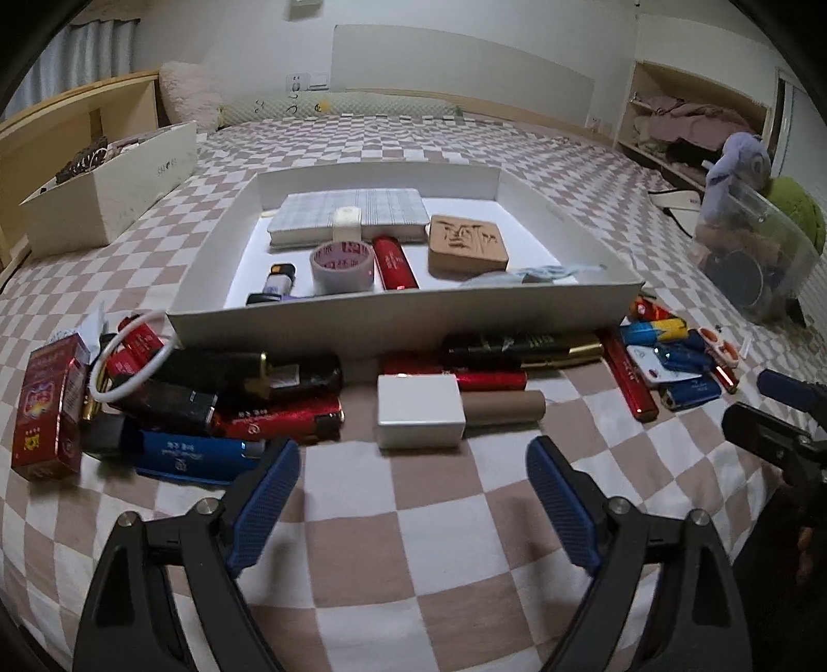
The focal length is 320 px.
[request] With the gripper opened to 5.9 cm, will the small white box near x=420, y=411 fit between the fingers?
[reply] Yes
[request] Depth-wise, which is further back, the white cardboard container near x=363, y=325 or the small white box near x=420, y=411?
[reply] The white cardboard container, by depth.
